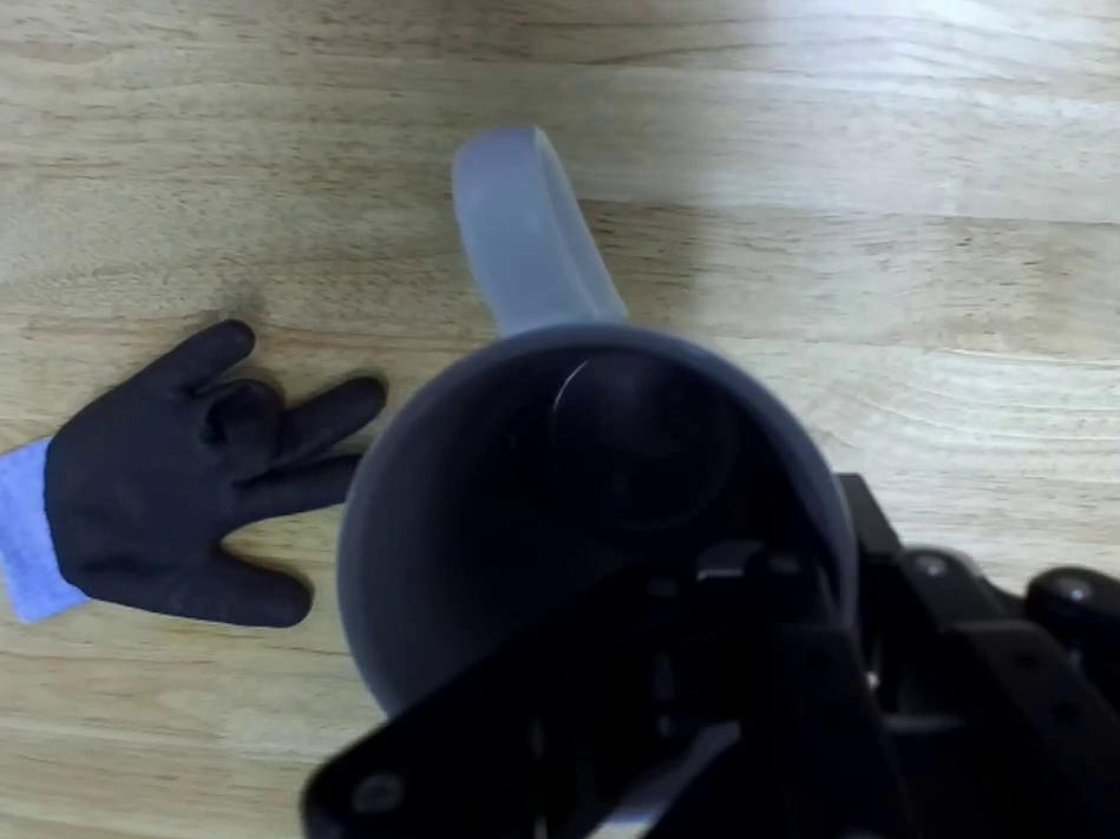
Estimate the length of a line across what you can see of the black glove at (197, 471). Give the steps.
Real span ~ 10.6 cm
Endpoints: (65, 422), (308, 512)
Span in the image = sqrt((308 - 65)**2 + (512 - 422)**2) = 259 px
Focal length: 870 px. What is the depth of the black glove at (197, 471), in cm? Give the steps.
Distance from the camera = focal length * real span / span in the image = 870 * 10.6 / 259 = 35.6 cm
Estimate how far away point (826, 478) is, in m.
0.132
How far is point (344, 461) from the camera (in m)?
0.356
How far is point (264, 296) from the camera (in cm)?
35.7
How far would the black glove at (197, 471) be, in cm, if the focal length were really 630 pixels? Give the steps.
Distance from the camera = focal length * real span / span in the image = 630 * 10.6 / 259 = 25.8 cm
